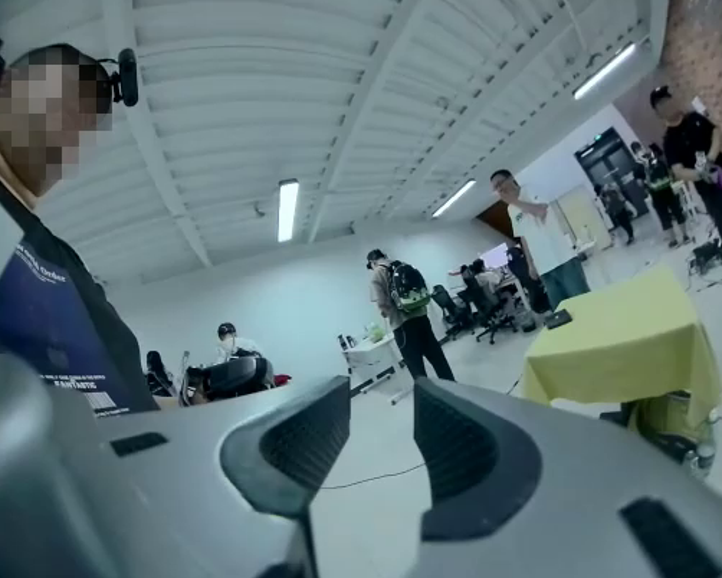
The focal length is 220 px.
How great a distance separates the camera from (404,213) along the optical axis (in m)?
4.786

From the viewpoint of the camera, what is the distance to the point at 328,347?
11.400 feet

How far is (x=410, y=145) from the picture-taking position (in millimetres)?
2543

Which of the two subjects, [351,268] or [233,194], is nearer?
[233,194]

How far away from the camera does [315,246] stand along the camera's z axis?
12.779ft

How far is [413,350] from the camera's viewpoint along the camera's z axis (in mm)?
2037

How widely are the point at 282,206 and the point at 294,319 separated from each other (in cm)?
185.8

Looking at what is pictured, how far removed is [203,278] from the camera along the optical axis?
310.7 centimetres

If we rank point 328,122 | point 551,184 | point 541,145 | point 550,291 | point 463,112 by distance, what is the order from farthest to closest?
point 551,184, point 541,145, point 463,112, point 328,122, point 550,291

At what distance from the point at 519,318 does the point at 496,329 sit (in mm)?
497

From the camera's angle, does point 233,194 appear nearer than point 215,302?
Yes

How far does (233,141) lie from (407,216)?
4.035 metres

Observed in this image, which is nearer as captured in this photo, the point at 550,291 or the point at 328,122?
the point at 550,291

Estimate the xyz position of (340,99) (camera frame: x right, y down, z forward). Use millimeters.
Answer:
(-217, -1712, 1576)

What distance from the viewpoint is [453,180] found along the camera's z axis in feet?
12.908

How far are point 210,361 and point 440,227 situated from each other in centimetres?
552.2

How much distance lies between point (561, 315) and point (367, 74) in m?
2.170

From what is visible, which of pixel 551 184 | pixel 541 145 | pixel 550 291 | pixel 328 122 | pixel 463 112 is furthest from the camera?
pixel 551 184

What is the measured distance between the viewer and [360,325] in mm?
3745

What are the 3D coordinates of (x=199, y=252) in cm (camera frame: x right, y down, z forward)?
(-227.5, -48.1, 266.2)

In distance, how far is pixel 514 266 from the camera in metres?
2.153

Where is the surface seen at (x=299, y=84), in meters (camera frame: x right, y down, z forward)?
(-0.523, -1.628, 1.302)

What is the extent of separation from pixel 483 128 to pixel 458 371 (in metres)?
3.583
